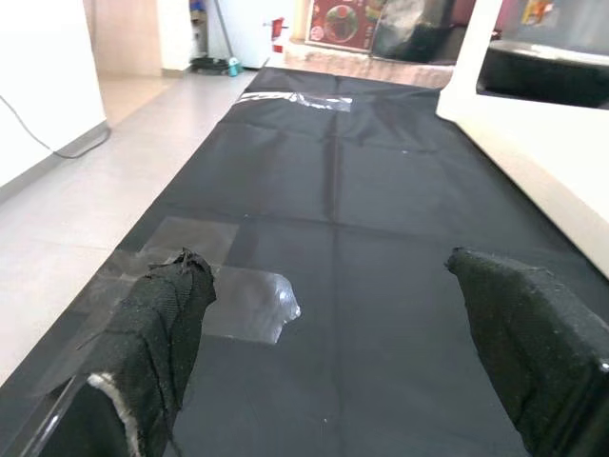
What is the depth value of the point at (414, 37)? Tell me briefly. 1024 mm.
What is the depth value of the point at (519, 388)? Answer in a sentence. It's 75 mm away.
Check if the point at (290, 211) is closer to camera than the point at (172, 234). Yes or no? no
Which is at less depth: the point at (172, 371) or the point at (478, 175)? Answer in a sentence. It's the point at (172, 371).
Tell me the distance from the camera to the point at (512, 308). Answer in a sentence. I'd say 77 mm.
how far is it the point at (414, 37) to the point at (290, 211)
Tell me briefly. 899 mm or so.
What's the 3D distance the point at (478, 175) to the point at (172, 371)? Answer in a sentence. I'd say 434 mm.
